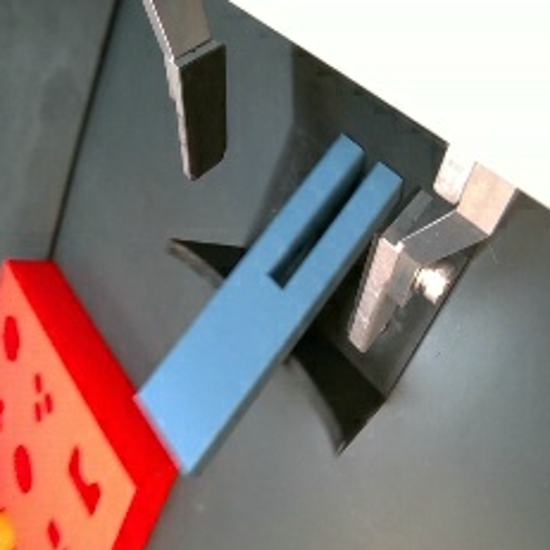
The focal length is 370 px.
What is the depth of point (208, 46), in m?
0.124
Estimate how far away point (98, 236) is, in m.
0.359
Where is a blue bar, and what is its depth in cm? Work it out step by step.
Location: (248, 329)
Endpoints: (229, 276), (300, 332)
Span in pixels = sqrt((300 - 229)^2 + (332 - 276)^2) = 90 px
True span: about 4.1 cm
Distance = focal length * true span / span in pixels = 370 * 4.1 / 90 = 16.9 cm
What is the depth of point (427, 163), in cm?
17.5
